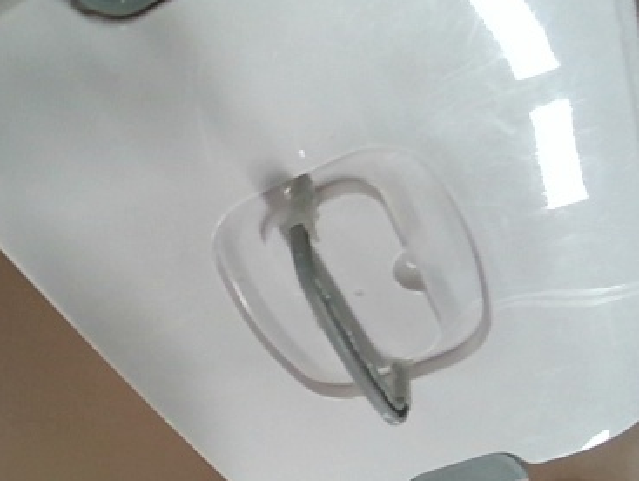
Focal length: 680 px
1. Which is further into the scene, pixel (430, 457) or pixel (349, 325)? Tell me briefly.
Pixel (430, 457), by depth.
2. Give the 3D distance separating pixel (422, 277) and pixel (255, 405). Tell me briefly.
Around 104 millimetres.
3. Compare pixel (326, 434) with pixel (422, 277): which one is closer to the camera? Answer in a sentence.
I'd say pixel (422, 277).
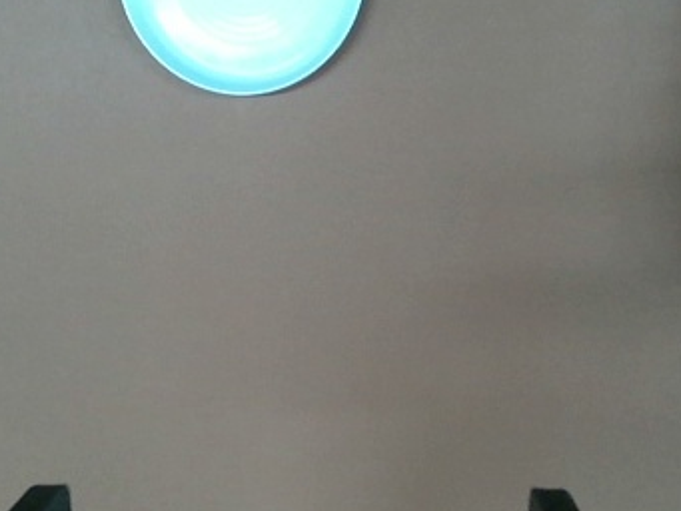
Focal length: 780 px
4. Which is further into the scene, pixel (518, 88) or pixel (138, 490)? Tell me briefly.
Pixel (138, 490), by depth.
5. Give the 3D distance separating pixel (588, 234) and pixel (374, 508). Tell me briefly.
Around 293 millimetres.
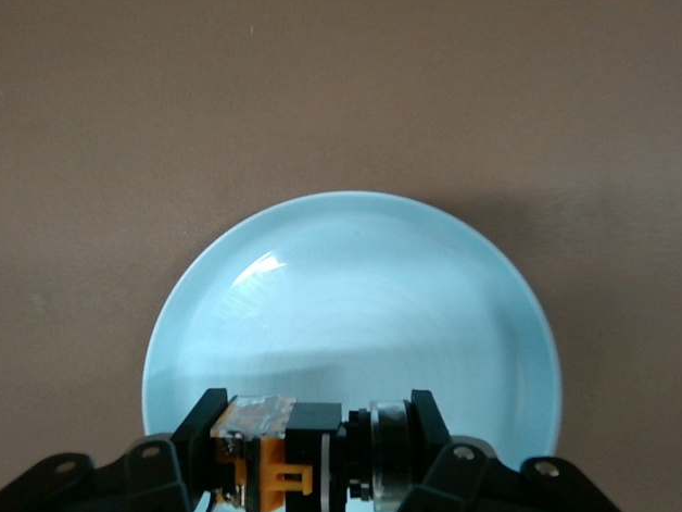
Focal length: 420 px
6. Give the 3D distance separating pixel (384, 234) and pixel (425, 232). Tell me briefly.
Around 18 millimetres.
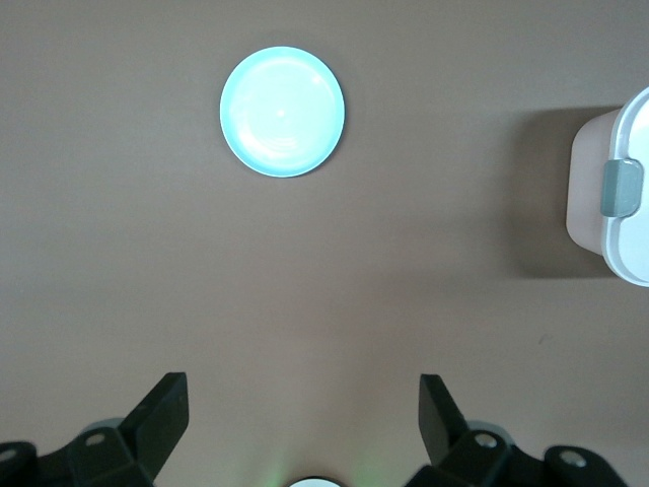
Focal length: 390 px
7. Give the 3D distance separating pixel (87, 90) and pixel (320, 466). Tell me briefly.
Around 736 millimetres.
